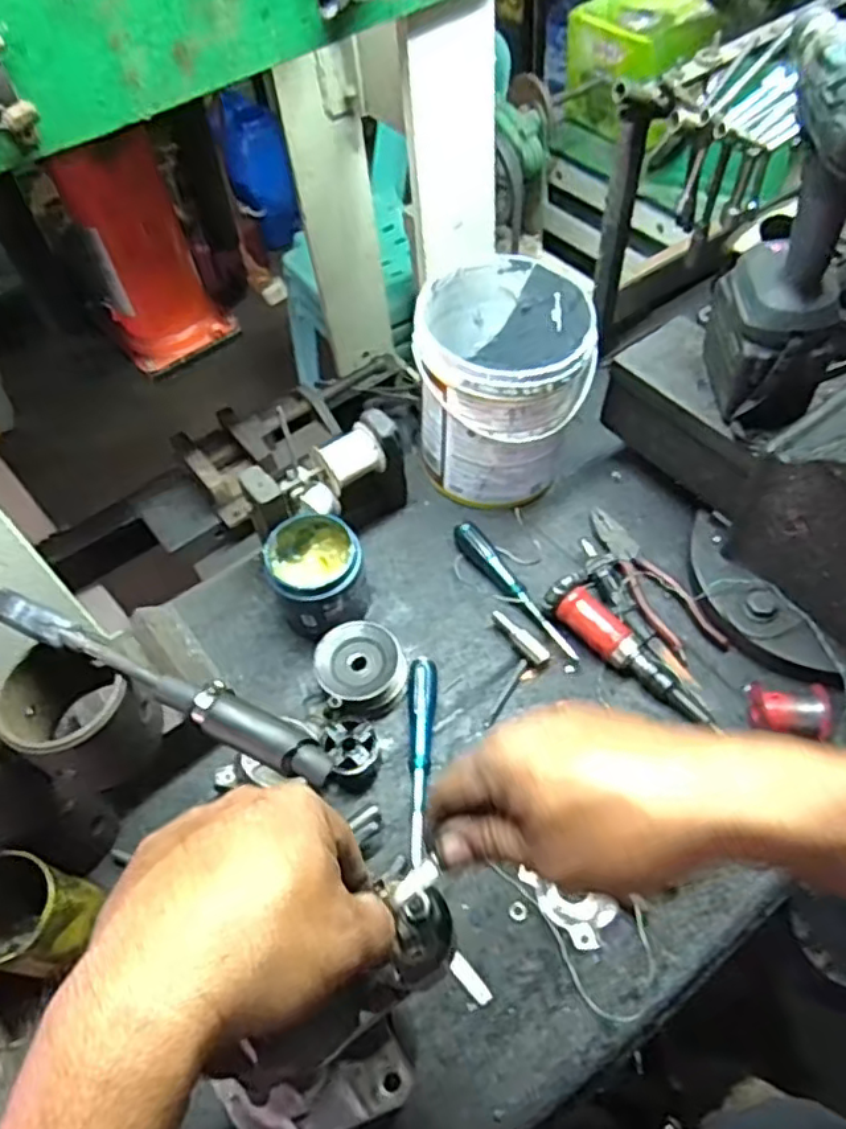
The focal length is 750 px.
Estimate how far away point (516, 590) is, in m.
0.767
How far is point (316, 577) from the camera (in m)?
0.706
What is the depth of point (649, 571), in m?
0.782
